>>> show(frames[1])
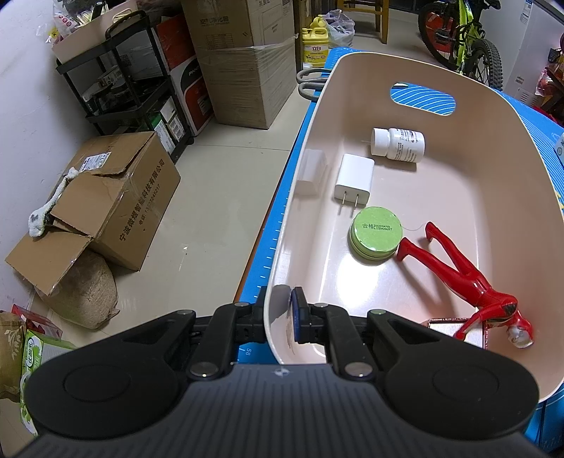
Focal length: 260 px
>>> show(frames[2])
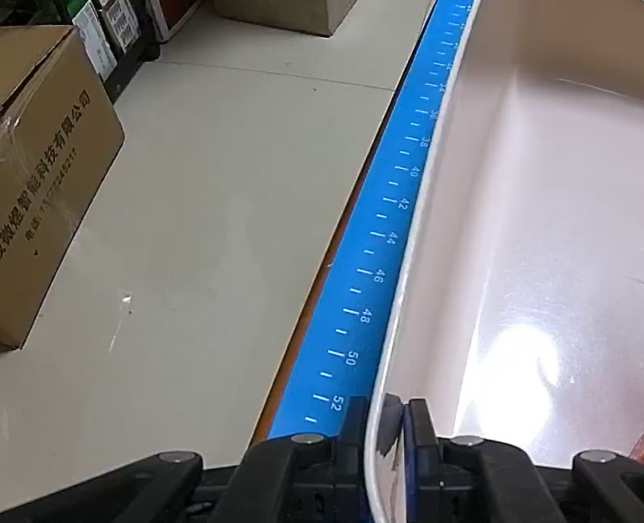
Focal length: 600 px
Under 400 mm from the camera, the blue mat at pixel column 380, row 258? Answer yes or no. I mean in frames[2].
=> yes
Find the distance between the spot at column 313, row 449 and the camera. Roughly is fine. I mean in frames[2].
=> 106 mm
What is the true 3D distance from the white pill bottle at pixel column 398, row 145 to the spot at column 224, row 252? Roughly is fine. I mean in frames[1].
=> 611 mm
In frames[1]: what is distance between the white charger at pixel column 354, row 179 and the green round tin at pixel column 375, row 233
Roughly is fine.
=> 60 mm
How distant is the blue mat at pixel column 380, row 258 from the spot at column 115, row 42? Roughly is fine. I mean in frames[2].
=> 846 mm
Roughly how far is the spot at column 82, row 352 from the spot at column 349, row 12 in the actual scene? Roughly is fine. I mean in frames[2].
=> 742 mm
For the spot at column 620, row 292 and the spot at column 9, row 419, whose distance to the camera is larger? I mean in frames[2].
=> the spot at column 9, row 419
